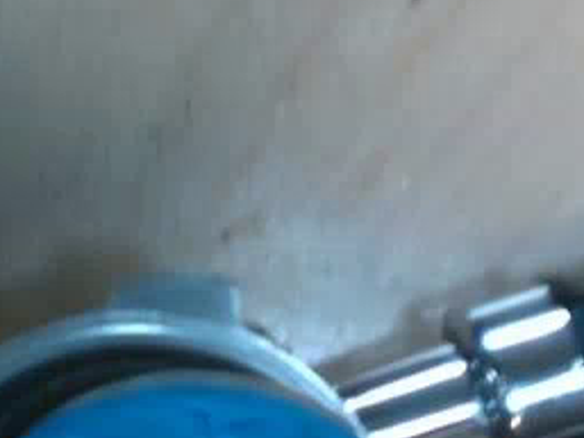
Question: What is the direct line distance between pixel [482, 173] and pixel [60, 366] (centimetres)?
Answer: 7.8

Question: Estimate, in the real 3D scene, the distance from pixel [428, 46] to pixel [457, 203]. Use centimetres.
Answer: 2.2

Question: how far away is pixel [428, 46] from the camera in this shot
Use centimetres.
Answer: 20.0

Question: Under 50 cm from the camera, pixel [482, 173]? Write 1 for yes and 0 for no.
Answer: 1

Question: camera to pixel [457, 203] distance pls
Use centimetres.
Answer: 19.9

